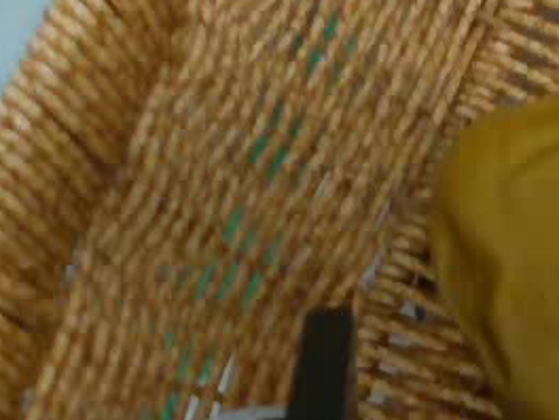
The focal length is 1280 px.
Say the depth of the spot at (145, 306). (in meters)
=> 0.250
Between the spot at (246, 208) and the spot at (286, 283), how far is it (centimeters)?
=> 1.7
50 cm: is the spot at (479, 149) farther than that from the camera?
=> nope
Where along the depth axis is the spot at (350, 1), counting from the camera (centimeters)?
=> 25.4
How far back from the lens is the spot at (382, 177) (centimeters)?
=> 24.7
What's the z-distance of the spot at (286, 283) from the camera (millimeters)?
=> 246
